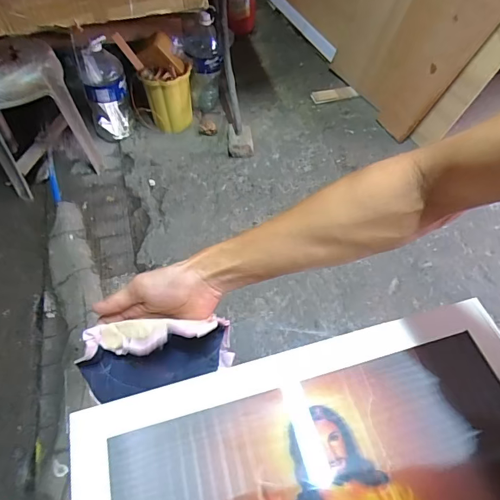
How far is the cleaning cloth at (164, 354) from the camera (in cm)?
41.2
